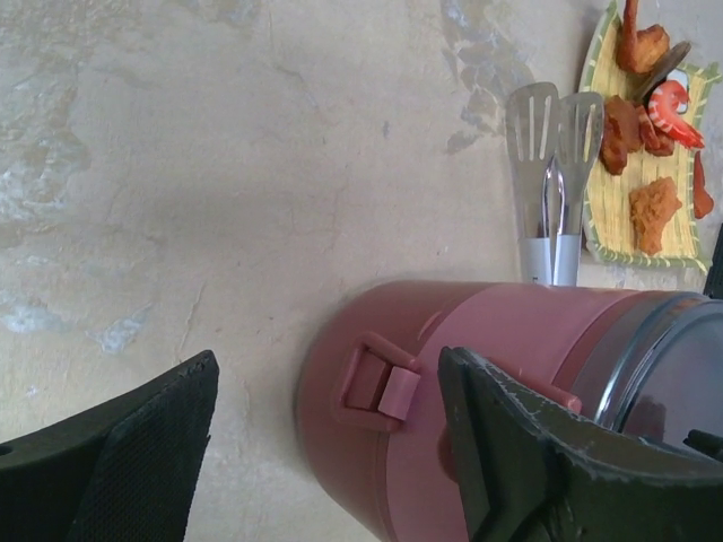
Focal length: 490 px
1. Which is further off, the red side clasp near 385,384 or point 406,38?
point 406,38
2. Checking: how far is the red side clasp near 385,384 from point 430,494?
approx. 1.7 inches
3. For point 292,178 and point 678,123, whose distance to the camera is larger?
point 678,123
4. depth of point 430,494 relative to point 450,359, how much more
approx. 1.5 inches
